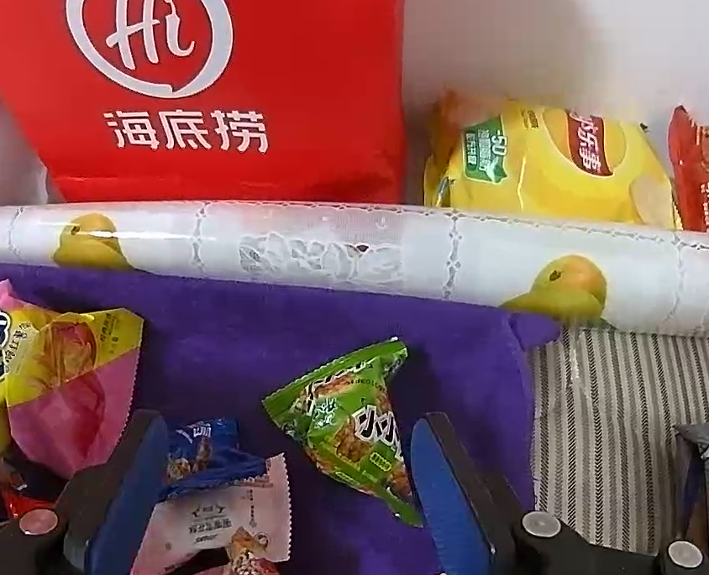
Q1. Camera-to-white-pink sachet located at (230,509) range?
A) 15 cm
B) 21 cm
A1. B) 21 cm

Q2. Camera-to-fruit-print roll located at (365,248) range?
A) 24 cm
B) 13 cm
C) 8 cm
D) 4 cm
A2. A) 24 cm

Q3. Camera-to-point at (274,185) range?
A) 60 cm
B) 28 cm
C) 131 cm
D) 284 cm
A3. B) 28 cm

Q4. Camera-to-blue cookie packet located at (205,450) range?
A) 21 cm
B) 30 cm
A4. A) 21 cm

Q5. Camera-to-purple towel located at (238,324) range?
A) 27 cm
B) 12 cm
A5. A) 27 cm

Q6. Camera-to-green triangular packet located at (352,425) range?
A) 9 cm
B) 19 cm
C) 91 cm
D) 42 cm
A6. B) 19 cm

